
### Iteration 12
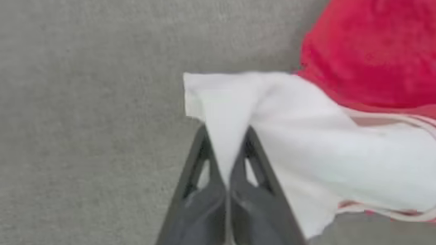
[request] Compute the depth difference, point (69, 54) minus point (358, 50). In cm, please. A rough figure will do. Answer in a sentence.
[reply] Point (69, 54) sits deeper in the scene than point (358, 50), by 4 cm.

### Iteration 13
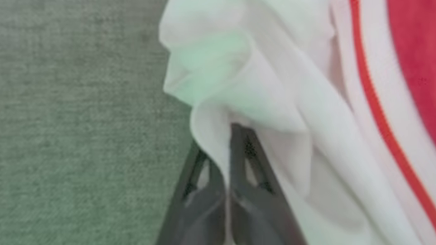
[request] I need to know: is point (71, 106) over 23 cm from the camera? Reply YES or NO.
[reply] NO
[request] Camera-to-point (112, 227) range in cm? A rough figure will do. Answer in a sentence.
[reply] The image puts point (112, 227) at a depth of 11 cm.
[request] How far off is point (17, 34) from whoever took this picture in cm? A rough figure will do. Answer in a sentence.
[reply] The depth of point (17, 34) is 9 cm.
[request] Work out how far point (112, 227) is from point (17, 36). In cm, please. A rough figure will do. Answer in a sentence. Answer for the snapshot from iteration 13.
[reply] The 3D distance between point (112, 227) and point (17, 36) comes to 5 cm.
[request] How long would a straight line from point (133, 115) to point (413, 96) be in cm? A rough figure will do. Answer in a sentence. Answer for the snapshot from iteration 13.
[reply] The direct distance between point (133, 115) and point (413, 96) works out to 7 cm.
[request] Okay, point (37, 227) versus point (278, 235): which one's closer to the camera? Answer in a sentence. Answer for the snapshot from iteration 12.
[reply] In the comparison between point (37, 227) and point (278, 235), the closer to the camera is point (278, 235).
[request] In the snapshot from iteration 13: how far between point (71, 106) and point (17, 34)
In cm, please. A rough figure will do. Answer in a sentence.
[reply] Measured point to point, point (71, 106) and point (17, 34) are 2 cm apart.
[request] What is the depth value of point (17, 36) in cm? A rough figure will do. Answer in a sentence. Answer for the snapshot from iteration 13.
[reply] The z-distance from the camera to point (17, 36) is 9 cm.
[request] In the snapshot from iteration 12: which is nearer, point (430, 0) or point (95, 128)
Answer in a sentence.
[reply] Of point (95, 128) and point (430, 0), the one nearer the lens is point (430, 0).
